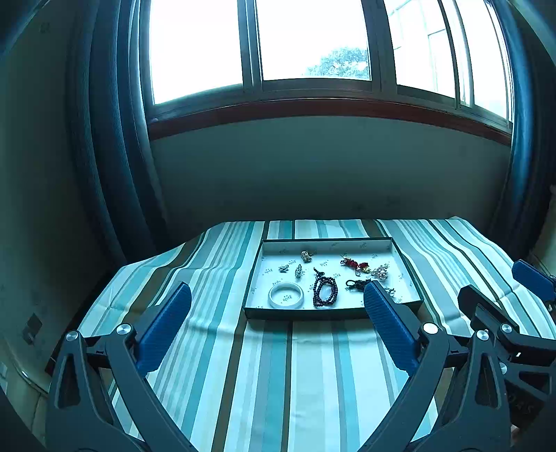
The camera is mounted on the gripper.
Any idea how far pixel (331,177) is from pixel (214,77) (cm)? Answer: 68.6 cm
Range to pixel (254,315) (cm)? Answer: 35.5 cm
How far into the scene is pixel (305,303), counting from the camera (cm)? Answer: 38.5 cm
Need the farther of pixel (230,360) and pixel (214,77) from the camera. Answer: Pixel (214,77)
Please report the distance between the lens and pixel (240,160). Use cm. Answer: 83.2 cm
